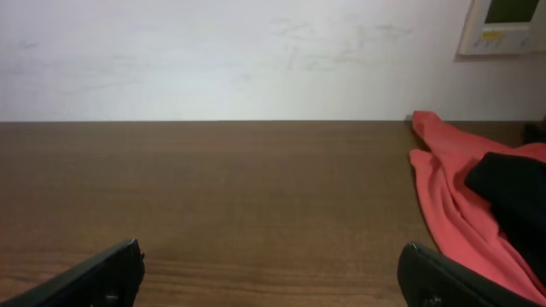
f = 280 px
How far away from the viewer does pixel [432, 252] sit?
0.080 metres.
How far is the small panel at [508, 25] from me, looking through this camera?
0.484 metres.
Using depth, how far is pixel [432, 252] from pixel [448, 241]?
0.286 metres.
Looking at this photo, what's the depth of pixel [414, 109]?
0.589 metres.
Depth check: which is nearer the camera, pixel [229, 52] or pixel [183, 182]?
Pixel [183, 182].
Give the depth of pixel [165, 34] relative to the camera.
0.550 metres.
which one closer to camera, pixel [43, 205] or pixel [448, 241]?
Pixel [448, 241].
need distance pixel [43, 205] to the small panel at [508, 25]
0.809 metres.
